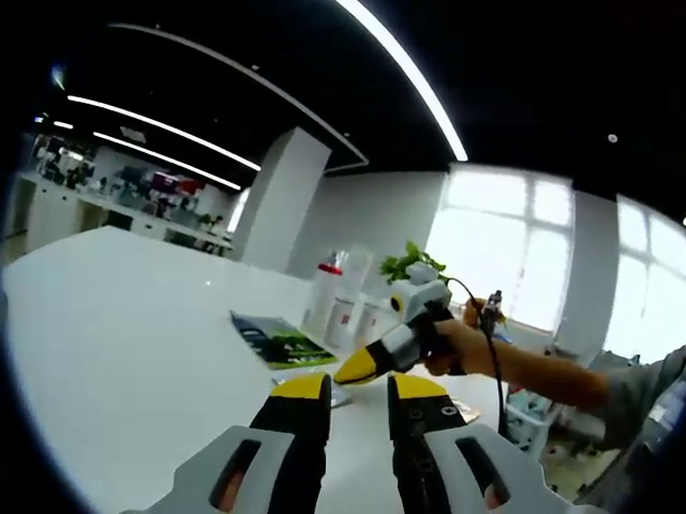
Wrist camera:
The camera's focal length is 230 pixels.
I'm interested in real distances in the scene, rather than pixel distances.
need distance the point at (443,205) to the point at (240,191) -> Roughly 4.39 m in a straight line.
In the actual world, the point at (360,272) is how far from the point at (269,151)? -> Approximately 3.41 m.
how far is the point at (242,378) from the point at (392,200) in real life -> Roughly 3.19 m.
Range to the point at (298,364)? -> Roughly 0.26 m from the viewpoint.
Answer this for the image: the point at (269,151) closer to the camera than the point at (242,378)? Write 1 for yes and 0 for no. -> 0
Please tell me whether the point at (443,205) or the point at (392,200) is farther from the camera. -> the point at (392,200)
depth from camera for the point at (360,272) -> Roughly 0.47 m.
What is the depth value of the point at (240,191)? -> 4.60 m from the camera.
